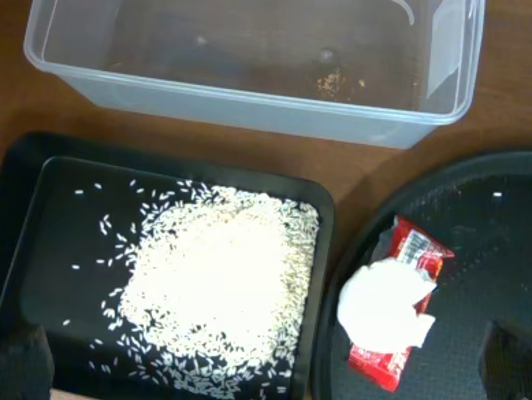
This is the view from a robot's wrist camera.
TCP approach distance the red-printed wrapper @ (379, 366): 0.176 m
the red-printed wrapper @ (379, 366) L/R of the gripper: Right
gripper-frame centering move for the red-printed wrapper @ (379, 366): Right 0.085 m, then down 0.200 m
